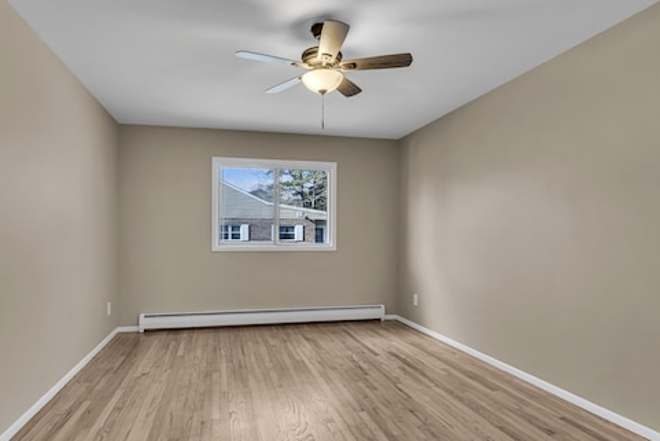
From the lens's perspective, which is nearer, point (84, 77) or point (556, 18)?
point (556, 18)

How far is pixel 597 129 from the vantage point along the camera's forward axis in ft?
9.17

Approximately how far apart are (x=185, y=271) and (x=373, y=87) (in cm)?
304

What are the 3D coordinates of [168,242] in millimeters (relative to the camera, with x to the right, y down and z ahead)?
(-1974, 270, 4813)

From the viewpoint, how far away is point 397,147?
5690 millimetres

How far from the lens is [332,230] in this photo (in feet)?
17.8

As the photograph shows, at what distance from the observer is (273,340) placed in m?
4.37

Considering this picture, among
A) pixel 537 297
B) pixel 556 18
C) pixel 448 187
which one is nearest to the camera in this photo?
pixel 556 18

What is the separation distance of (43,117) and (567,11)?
338 cm

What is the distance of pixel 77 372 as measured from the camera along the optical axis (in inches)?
125

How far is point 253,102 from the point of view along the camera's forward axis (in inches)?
158

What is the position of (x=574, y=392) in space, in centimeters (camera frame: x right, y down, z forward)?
(168, 119, 287)

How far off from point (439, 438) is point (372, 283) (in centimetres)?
324

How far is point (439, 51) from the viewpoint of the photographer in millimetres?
3014

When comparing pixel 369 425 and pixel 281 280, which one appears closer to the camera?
pixel 369 425

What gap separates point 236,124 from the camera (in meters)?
4.80

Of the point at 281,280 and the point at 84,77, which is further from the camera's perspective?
the point at 281,280

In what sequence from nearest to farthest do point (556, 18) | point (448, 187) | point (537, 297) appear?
point (556, 18) < point (537, 297) < point (448, 187)

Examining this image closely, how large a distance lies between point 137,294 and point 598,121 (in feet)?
15.5

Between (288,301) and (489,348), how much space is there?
2.45 m

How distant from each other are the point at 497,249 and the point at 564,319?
0.87m

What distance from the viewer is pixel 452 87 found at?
3.73m

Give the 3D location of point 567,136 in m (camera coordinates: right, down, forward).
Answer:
(1.69, -0.59, 3.02)
